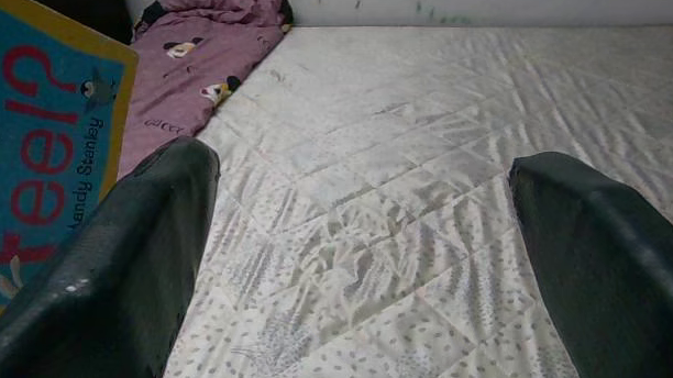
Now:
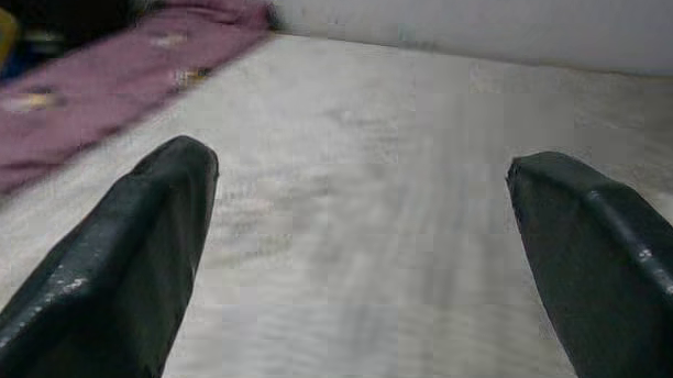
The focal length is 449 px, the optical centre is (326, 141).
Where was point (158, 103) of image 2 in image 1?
[199, 125]
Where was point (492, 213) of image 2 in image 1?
hidden
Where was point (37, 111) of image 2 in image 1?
hidden
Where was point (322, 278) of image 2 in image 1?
[478, 316]
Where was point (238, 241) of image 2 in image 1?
[360, 283]
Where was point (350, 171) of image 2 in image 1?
[446, 178]
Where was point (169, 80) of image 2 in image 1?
[200, 97]
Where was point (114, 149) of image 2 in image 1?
hidden
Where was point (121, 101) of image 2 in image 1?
[158, 129]
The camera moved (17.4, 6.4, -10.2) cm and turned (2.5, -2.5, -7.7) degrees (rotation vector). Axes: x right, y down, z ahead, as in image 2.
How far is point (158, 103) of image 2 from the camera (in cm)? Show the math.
In image 1: (199, 125)
Lens distortion: small
Corrected for the turn = (199, 125) rotated by (-2.5, 2.5, 7.7) degrees = (222, 129)
Shift in x = 222 - 158 = 64 px
Pixels from centre = 222 - 326 = -104 px
Depth = (focal length * move right - pixels from centre * move ahead) / shift = (449 * 17.4 - (-104) * (-10.2)) / 64 = (7812.6 - 1060.8) / 64 = 6751.8 / 64 = 105.5 cm
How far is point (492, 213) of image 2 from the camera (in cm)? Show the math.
In image 1: hidden, so can't triangulate
Estimated depth ≈ 73.3 cm
